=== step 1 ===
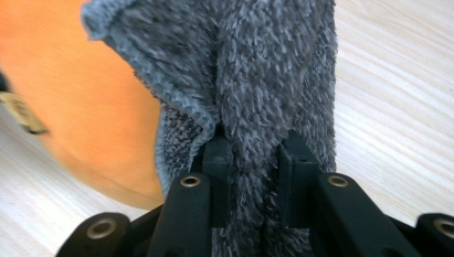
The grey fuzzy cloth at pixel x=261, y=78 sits 8.5 cm from the camera.
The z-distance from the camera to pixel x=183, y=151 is 9.6 cm.
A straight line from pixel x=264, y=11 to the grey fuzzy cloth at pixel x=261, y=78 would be 2.4 cm long.
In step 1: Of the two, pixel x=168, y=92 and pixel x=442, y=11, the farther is pixel x=442, y=11.
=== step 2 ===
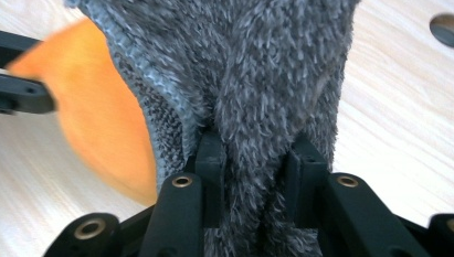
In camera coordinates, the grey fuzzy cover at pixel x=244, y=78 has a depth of 7.8 cm.
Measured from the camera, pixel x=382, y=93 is 22.0 cm away.
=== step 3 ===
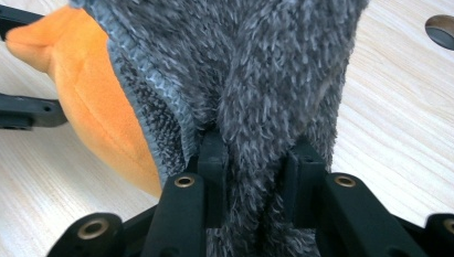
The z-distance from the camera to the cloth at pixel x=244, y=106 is 7.9 cm.
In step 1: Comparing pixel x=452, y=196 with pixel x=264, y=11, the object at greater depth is pixel x=452, y=196.
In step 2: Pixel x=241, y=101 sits 7.9 cm from the camera.
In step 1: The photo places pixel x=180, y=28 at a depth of 8.6 cm.
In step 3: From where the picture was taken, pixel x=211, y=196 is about 7.4 cm away.
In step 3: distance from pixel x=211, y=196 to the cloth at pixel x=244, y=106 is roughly 3.0 cm
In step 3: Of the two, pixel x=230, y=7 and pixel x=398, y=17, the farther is pixel x=398, y=17.
